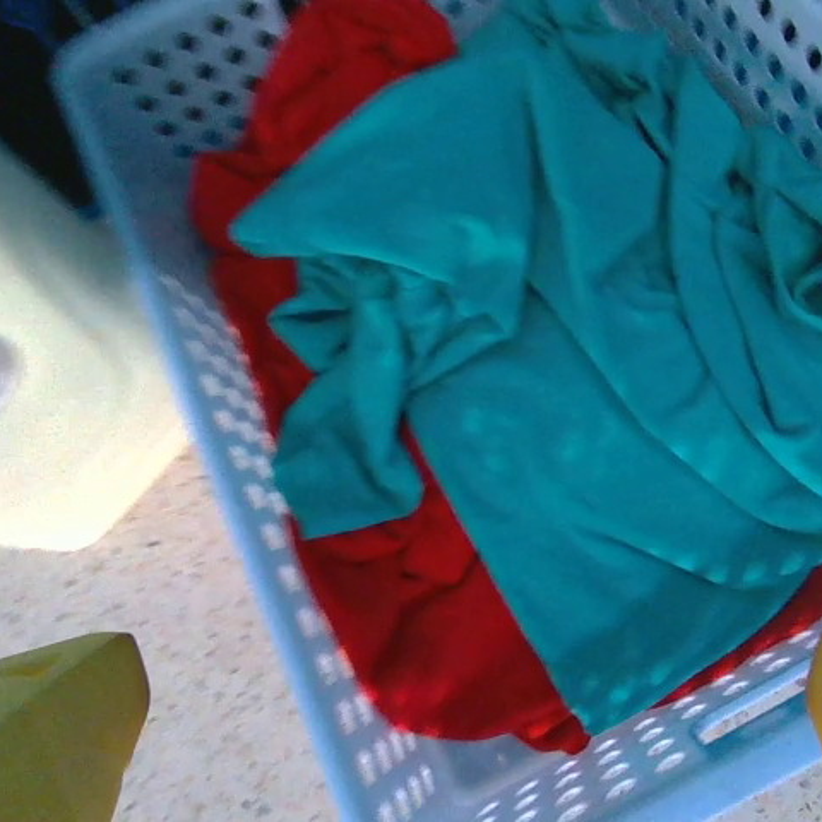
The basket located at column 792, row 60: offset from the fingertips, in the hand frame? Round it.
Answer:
0.12 meters right / 0.08 meters up / 0.20 meters forward.
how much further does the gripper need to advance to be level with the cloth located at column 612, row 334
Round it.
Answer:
About 0.15 meters.
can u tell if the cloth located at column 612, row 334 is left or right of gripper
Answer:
Right.
